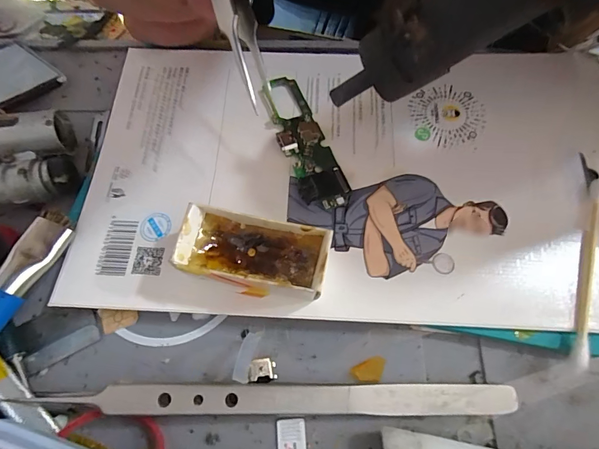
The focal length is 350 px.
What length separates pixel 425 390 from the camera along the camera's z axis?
11.4 cm

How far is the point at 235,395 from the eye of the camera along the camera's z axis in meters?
0.11

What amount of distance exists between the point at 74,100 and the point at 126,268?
9.8 cm

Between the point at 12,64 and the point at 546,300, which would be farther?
the point at 12,64

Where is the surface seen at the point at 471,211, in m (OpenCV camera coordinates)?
(0.065, -0.005, 0.132)

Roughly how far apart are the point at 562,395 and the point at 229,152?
147mm

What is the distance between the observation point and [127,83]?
0.516 ft

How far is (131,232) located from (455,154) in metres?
0.13

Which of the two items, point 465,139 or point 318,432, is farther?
point 465,139

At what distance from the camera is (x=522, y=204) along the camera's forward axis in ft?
0.43

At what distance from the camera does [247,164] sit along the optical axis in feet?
0.46

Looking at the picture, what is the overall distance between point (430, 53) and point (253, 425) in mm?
127

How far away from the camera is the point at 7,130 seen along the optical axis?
0.444 feet

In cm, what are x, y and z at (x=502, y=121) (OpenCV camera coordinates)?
(8.4, -4.2, 14.3)

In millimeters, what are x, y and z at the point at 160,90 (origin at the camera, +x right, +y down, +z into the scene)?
(-62, -60, 154)

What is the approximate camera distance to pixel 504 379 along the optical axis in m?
0.12

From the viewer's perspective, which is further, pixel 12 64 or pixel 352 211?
pixel 12 64

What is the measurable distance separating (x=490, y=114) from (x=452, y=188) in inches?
1.47

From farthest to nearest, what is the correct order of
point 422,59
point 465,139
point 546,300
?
1. point 465,139
2. point 546,300
3. point 422,59

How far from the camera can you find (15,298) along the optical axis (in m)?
0.11

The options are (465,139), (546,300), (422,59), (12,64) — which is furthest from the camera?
(12,64)

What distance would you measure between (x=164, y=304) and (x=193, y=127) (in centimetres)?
7.6

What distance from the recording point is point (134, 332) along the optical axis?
0.12 metres
